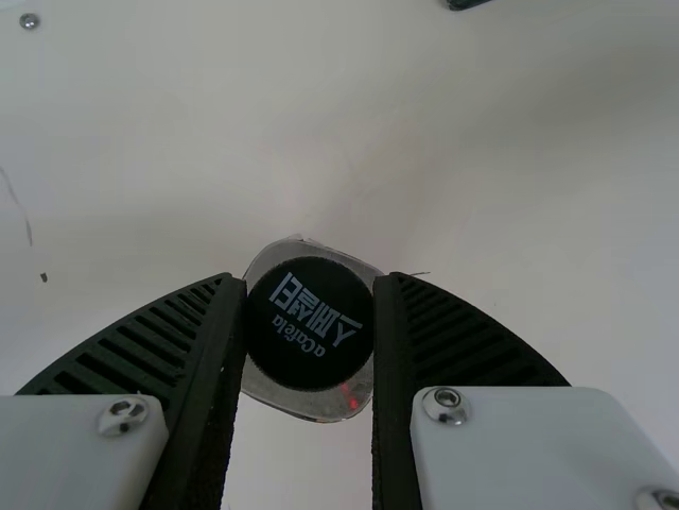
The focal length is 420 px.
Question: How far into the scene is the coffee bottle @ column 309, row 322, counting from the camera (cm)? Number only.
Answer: 11.7

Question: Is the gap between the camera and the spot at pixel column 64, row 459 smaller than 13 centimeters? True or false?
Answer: true

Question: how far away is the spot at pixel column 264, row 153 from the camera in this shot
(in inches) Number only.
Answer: 12.0

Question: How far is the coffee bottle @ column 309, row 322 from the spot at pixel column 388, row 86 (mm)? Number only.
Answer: 249

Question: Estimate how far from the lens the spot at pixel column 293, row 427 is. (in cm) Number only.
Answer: 26.7

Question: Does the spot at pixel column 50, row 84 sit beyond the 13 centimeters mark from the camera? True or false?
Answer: true

